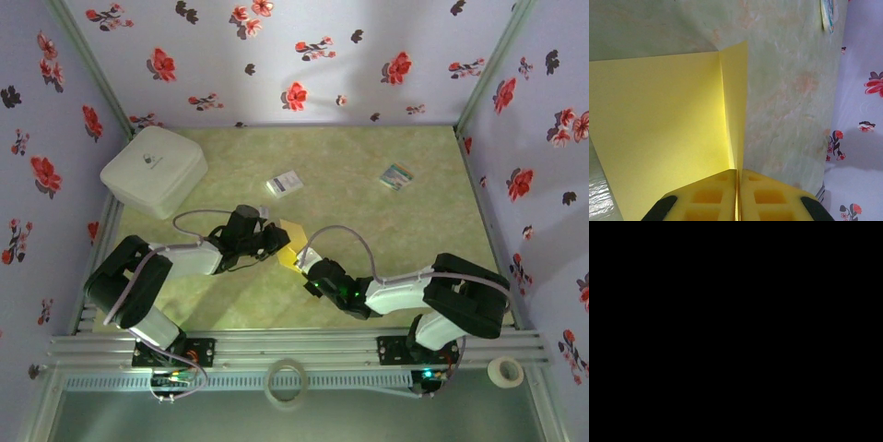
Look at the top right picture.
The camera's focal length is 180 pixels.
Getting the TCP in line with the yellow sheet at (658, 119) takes 5.1 cm left and 1.1 cm up.
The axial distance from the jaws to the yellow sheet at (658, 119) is 2.8 cm.
